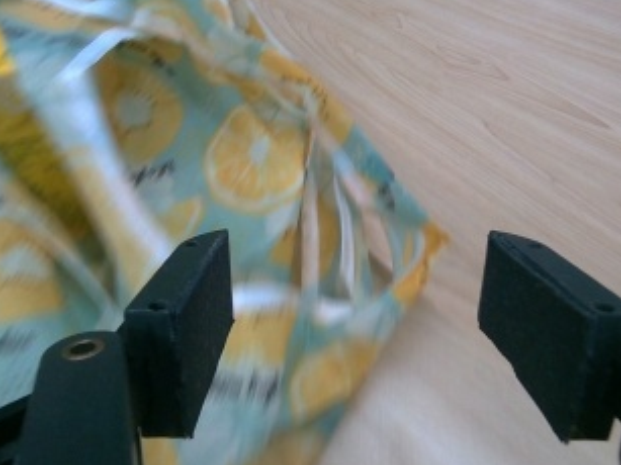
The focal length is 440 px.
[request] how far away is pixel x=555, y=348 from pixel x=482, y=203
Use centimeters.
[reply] approx. 17.2 cm
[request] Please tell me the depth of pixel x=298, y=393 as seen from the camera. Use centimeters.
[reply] approx. 17.6 cm
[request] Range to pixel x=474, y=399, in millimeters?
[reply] approx. 176 mm
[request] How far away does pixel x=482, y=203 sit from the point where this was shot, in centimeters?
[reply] approx. 23.5 cm
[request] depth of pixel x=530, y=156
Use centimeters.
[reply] approx. 25.4 cm
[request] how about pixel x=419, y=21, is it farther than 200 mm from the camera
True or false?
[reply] true
